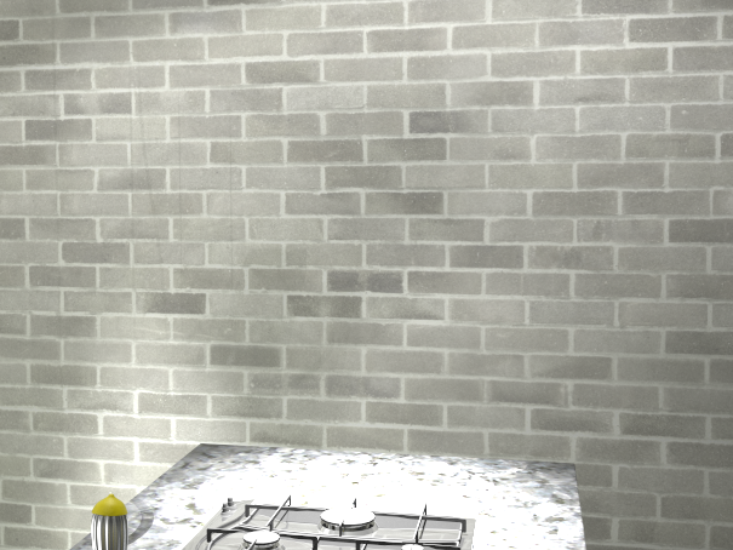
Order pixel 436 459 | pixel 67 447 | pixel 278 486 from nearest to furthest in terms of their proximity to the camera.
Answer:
pixel 278 486
pixel 436 459
pixel 67 447

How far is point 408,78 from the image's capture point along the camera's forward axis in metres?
3.50

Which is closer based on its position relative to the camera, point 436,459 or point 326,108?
point 436,459

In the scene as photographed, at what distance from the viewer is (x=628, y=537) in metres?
3.53

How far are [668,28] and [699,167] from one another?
0.44 meters

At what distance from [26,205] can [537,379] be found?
73.4 inches

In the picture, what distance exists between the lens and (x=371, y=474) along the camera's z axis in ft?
7.91

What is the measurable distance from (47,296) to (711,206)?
2237 mm

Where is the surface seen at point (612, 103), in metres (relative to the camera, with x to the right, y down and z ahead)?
(0.76, -0.53, 3.41)

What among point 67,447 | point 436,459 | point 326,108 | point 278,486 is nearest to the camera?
point 278,486

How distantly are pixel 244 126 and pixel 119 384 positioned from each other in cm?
101

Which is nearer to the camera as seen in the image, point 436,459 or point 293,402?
point 436,459

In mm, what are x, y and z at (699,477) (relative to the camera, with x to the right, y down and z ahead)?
(1034, 633, 3481)

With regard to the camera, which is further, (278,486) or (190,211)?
(190,211)

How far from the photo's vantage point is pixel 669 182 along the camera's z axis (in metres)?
3.41

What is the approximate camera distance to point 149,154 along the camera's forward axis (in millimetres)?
3653

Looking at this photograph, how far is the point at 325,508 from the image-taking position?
6.92ft

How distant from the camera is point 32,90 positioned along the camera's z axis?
3.70 metres

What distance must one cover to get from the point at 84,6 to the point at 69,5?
5cm

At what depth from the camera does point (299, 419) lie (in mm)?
3659

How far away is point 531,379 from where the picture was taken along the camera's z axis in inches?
139

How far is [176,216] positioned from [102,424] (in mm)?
798

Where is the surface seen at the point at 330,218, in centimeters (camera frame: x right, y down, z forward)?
(-12, -19, 358)
